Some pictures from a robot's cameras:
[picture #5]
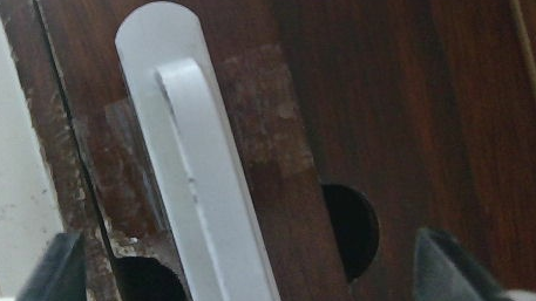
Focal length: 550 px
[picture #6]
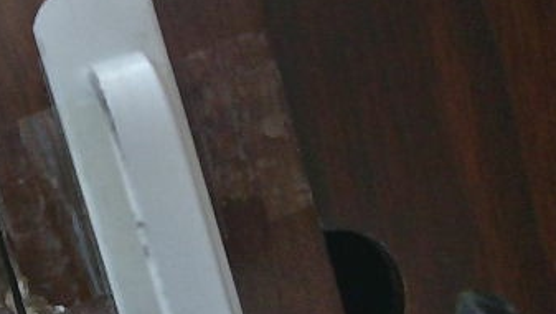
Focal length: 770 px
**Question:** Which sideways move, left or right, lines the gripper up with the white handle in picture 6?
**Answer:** left

